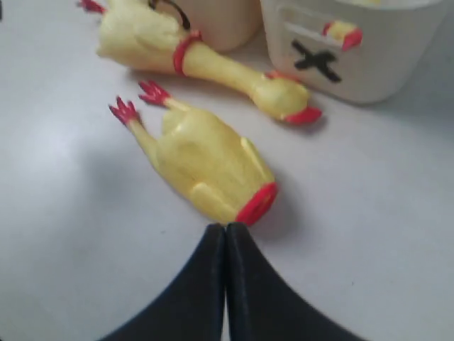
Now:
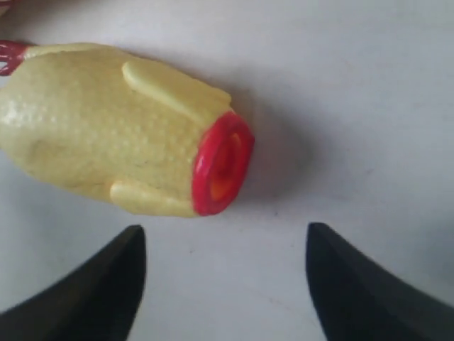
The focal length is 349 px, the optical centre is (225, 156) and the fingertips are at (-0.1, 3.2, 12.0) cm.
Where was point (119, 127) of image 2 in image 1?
[233, 160]
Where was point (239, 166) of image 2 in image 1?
[259, 213]
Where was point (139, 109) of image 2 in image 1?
[244, 158]
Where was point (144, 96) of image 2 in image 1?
[247, 155]
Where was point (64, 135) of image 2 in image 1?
[209, 148]
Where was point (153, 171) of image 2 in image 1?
[235, 186]
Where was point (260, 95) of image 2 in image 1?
[284, 188]
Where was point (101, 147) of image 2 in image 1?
[219, 162]
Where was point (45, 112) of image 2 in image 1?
[207, 135]
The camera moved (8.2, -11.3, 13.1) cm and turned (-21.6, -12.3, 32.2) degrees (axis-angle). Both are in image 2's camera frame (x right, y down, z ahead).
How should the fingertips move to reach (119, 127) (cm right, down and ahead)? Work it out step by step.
In image 1: (233, 160)
Lens distortion: small
Corrected for the turn = (233, 160) rotated by (21.6, 12.3, -32.2) degrees = (272, 0)
Parallax in x = 272 - 119 = 153 px
Pixels from centre = 272 - 225 = 47 px
Depth = (focal length * move right - pixels from centre * move ahead) / parallax = (349 * 8.2 - 47 * 13.1) / 153 = (2861.8 - 615.7) / 153 = 2246.1 / 153 = 14.7 cm
Right of the camera = (x - centre x) * depth / focal length = (119 - 225) * 14.7 / 349 = -4.5 cm
Down from the camera = (y - centre y) * depth / focal length = (127 - 156) * 14.7 / 349 = -1.2 cm
Offset = (right, down, depth) - fingertips = (-4.5, -1.2, 14.7) - (-0.1, 3.2, 12.0) = (-4.4, -4.4, 2.7) cm
Would the fingertips close on that exact spot? no
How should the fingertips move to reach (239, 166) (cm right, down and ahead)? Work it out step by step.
In image 1: (259, 213)
Lens distortion: small
Corrected for the turn = (259, 213) rotated by (21.6, 12.3, -32.2) degrees = (325, 35)
Parallax in y = 35 - 166 = -131 px
Pixels from centre = 35 - 156 = -121 px
Depth = (focal length * move down - pixels from centre * move ahead) / parallax = (349 * (-11.3) - (-121) * 13.1) / (-131) = (-3943.7 - (-1585.1)) / (-131) = -2358.6 / (-131) = 18.0 cm
Right of the camera = (x - centre x) * depth / focal length = (239 - 225) * 18.0 / 349 = 0.7 cm
Down from the camera = (y - centre y) * depth / focal length = (166 - 156) * 18.0 / 349 = 0.5 cm
Offset = (right, down, depth) - fingertips = (0.7, 0.5, 18.0) - (-0.1, 3.2, 12.0) = (0.8, -2.7, 6.0) cm
Would the fingertips close on that exact spot? no
